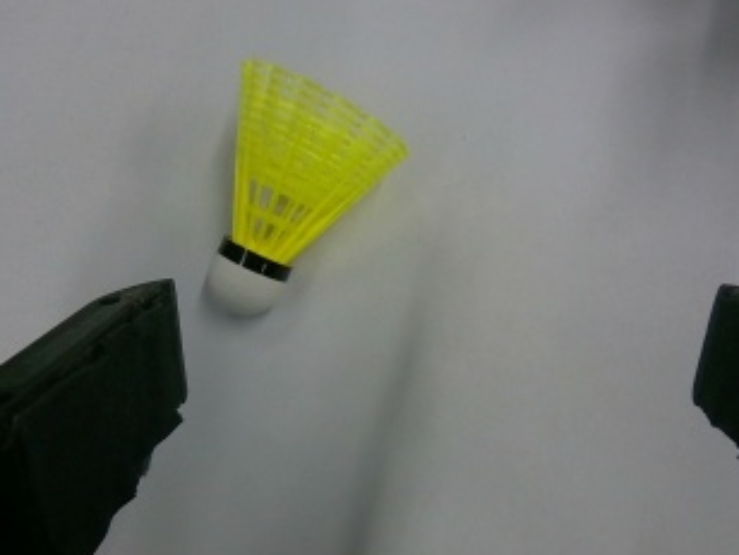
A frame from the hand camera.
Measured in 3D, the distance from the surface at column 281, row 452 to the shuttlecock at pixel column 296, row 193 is 0.093 m.
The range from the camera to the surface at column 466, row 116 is 0.220 m.
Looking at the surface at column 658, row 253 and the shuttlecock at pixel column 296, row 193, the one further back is the surface at column 658, row 253.
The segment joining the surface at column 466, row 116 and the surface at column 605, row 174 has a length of 0.063 m.
